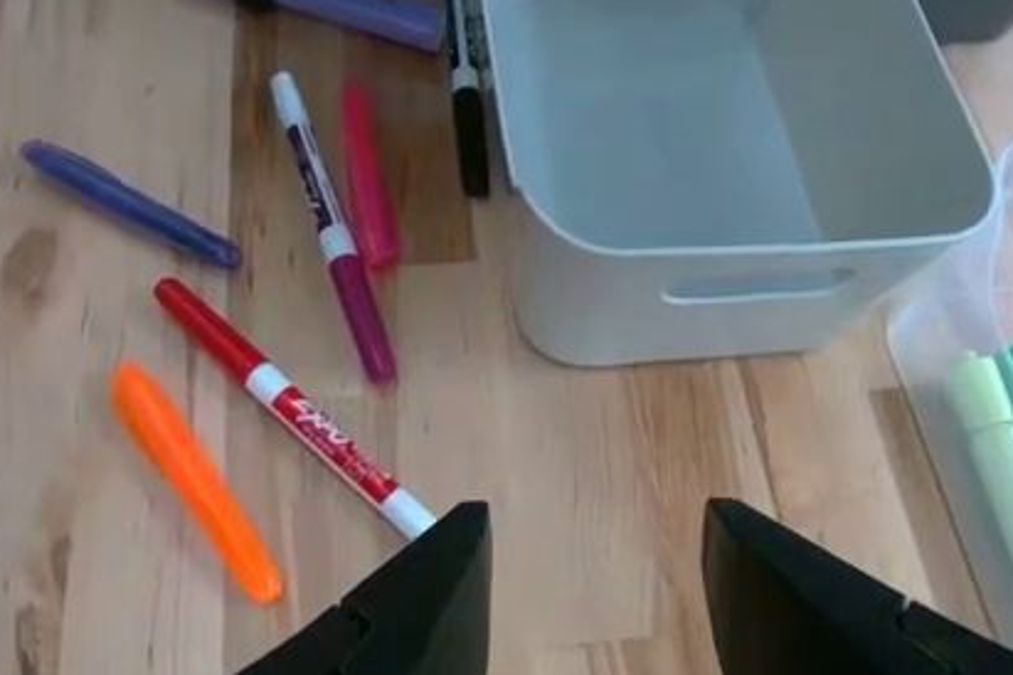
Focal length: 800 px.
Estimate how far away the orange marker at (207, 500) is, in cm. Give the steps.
Actual span ≈ 8.8 cm
Opposite edges: (119, 369), (275, 602)
Span in pixels = √((275 − 119)² + (602 − 369)²) = 280 px
Depth = focal length × actual span ÷ span in pixels = 800 × 8.8 ÷ 280 = 25.1 cm
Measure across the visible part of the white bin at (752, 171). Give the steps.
Actual span ≈ 15.6 cm
Opposite edges: (507, 161), (972, 127)
Span in pixels = √((972 − 507)² + (161 − 127)²) = 466 px
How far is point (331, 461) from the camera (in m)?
0.25
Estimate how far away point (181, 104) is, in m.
0.30
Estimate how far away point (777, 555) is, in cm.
8.6
